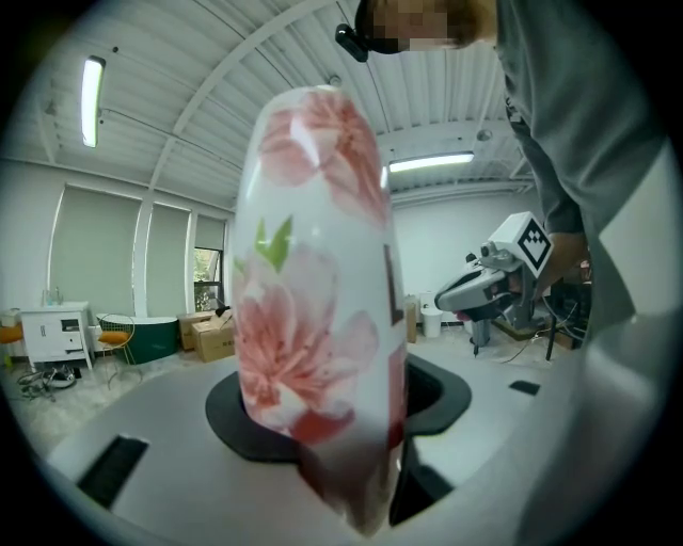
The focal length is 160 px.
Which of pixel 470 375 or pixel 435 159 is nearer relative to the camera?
pixel 470 375

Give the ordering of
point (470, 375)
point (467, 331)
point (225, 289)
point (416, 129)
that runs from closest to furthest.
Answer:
1. point (470, 375)
2. point (416, 129)
3. point (467, 331)
4. point (225, 289)

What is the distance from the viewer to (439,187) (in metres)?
2.543

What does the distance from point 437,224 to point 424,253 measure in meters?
0.632

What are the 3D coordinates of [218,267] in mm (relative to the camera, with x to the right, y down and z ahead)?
(-2717, -86, 3064)

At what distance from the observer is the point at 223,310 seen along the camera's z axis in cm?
216.6

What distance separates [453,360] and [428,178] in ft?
10.351

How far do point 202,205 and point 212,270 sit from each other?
4.537 feet

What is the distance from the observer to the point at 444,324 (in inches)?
108.02

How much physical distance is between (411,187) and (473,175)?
1297 mm

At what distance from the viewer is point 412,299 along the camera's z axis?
2823mm

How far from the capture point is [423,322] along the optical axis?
261.9 centimetres

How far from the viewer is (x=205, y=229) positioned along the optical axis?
2707 millimetres

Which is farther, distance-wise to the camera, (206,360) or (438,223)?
(438,223)

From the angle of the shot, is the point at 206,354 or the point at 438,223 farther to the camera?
the point at 438,223

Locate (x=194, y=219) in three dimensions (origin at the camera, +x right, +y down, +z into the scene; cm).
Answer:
(-283.7, -101.1, 240.7)

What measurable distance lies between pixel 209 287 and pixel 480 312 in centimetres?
399.8

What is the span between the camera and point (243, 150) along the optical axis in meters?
1.725

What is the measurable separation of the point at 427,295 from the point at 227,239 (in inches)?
169.35

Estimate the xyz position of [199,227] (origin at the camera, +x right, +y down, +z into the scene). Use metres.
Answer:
(-2.861, -0.878, 2.568)

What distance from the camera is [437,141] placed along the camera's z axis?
1708mm

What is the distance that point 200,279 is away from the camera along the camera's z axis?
264.3cm

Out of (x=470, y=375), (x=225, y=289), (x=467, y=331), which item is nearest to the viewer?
(x=470, y=375)
